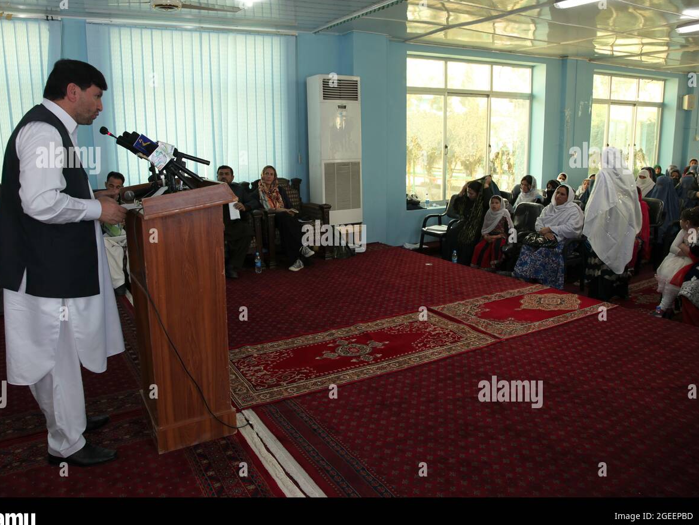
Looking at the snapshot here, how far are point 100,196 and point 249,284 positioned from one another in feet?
11.0

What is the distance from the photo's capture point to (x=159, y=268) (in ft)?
7.40

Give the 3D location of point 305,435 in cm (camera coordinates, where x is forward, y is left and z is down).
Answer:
(267, 21, 83)

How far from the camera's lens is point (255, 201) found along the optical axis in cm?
633

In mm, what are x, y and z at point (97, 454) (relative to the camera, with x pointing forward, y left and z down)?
(2344, 1084, 824)

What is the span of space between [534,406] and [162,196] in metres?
2.16

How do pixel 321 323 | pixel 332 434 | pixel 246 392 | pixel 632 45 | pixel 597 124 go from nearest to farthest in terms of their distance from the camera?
pixel 332 434, pixel 246 392, pixel 321 323, pixel 632 45, pixel 597 124

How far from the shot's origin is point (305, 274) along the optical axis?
603cm

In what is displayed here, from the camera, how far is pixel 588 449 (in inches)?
100.0

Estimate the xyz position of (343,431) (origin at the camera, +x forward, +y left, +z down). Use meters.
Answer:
(2.70, 0.03, 0.82)

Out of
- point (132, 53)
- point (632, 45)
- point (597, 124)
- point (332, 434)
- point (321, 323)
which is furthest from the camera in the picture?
point (597, 124)

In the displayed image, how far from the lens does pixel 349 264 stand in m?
6.44

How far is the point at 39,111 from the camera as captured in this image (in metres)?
2.08

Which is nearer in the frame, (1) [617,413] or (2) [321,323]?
(1) [617,413]

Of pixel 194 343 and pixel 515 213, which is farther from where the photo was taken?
pixel 515 213

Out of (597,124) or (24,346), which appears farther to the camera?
(597,124)

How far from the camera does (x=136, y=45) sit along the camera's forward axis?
6.11m

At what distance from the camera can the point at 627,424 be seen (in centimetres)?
278

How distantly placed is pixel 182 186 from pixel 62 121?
0.54 metres

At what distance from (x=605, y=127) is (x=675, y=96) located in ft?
8.57

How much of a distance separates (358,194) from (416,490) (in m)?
5.41

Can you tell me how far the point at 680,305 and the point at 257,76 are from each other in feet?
17.1

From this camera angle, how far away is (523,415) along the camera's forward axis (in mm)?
2878
